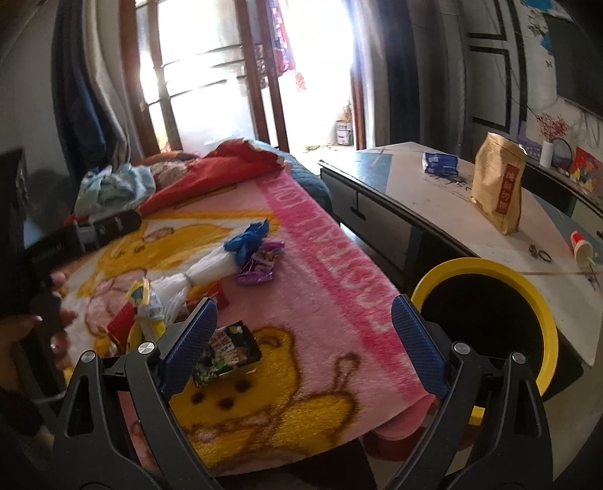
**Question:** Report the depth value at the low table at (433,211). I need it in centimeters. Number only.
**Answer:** 60.8

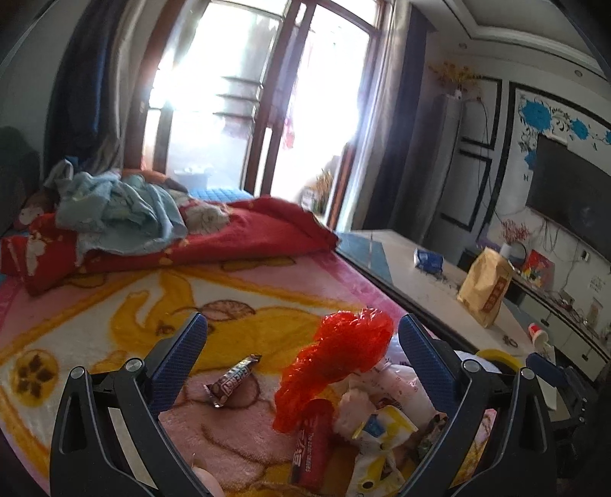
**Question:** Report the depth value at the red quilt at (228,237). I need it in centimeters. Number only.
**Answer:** 45.7

